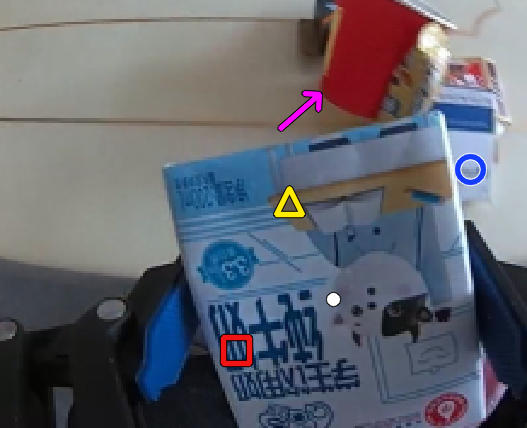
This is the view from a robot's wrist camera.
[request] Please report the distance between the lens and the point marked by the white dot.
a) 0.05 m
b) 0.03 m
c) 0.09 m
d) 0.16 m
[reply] c
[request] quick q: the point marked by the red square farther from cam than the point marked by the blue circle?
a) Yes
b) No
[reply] b
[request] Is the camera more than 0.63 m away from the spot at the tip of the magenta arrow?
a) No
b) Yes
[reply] a
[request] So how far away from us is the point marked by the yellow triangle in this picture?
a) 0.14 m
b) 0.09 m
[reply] b
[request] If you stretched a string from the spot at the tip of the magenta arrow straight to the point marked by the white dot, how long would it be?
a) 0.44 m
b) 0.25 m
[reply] b
